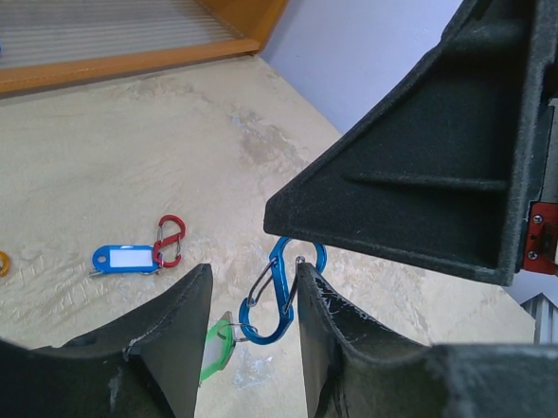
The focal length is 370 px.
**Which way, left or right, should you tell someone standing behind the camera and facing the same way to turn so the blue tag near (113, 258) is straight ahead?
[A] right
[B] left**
[B]

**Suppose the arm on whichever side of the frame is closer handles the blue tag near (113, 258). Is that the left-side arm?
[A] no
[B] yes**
[B]

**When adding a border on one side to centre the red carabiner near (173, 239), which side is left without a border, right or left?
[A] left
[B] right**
[B]

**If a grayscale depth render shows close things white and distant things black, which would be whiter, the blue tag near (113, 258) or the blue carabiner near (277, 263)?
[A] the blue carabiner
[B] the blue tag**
[A]

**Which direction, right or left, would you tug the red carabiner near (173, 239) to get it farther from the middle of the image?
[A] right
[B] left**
[B]

